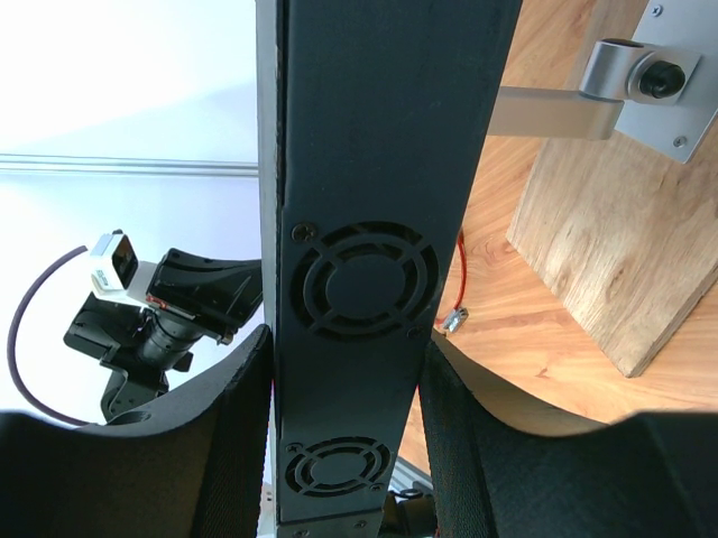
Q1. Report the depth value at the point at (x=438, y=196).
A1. Around 9.5 cm

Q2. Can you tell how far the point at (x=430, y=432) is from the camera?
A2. Around 10.8 cm

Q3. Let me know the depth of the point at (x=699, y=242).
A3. Around 30.6 cm

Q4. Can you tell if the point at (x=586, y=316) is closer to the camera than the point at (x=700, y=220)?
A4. No

